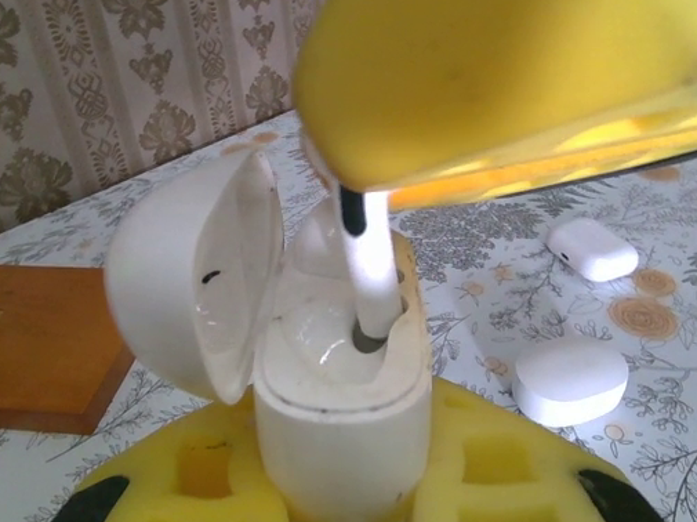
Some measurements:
Operator: The left gripper takes the lid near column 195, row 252 and the right gripper takes the white charging case near column 569, row 380, both held across their width. Which gripper is opened further, left arm or right arm?
Robot: right arm
Operator: If the robot was trying to centre the lid, did its aim overshoot to the right?
Robot: yes
Operator: If the length of the lid is found by multiplying the length of the white charging case near column 569, row 380 by some factor, would a factor smaller than 1 be wrong?
Robot: no
